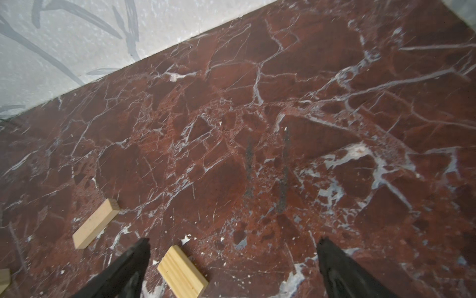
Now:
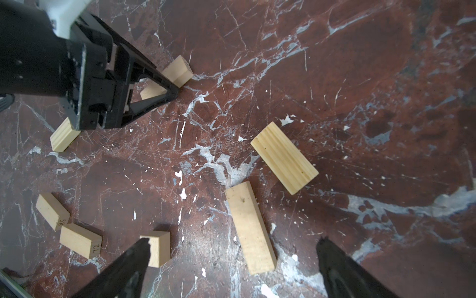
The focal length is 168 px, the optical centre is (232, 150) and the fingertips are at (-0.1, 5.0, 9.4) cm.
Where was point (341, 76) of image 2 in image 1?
[214, 200]
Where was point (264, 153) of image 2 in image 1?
[166, 276]
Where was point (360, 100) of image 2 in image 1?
[226, 216]
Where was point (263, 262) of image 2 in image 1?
out of view
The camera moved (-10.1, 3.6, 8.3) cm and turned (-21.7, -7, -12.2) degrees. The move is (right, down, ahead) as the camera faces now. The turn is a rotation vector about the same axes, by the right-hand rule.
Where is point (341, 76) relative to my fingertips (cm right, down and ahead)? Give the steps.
In image 1: (214, 200)
Lens distortion: small
Corrected for the turn = (214, 200) rotated by (21.7, 7, 12.2) degrees = (232, 133)
Disparity in x = 232 - 341 = -109 px
Pixels from centre = 232 - 232 = 0 px
Depth = (focal length · move right - pixels from centre · move ahead) / disparity = (168 · (-10.1) - 0 · 8.3) / (-109) = (-1696.8 - 0) / (-109) = -1696.8 / (-109) = 15.6 cm
Right of the camera ≈ 10.2 cm
Down from the camera ≈ -6.4 cm
Offset = (right, down, depth) - fingertips = (10.2, -6.4, 15.6) - (-0.1, 5.0, 9.4) = (10.3, -11.4, 6.2) cm
Between the fingers? no
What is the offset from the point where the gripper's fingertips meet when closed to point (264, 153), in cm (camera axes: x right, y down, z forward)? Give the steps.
In image 1: (166, 276)
Lens distortion: small
Corrected for the turn = (166, 276) rotated by (21.7, 7, 12.2) degrees = (183, 182)
Disparity in x = 183 - 264 = -81 px
Pixels from centre = 183 - 232 = -49 px
Depth = (focal length · move right - pixels from centre · move ahead) / disparity = (168 · (-10.1) - (-49) · 8.3) / (-81) = (-1696.8 - (-406.7)) / (-81) = -1290.1 / (-81) = 15.9 cm
Right of the camera = (x - centre x) · depth / focal length = (264 - 232) · 15.9 / 168 = 3.0 cm
Down from the camera = (y - centre y) · depth / focal length = (153 - 150) · 15.9 / 168 = 0.3 cm
Offset = (right, down, depth) - fingertips = (3.0, 0.3, 15.9) - (-0.1, 5.0, 9.4) = (3.1, -4.7, 6.5) cm
Between the fingers? no
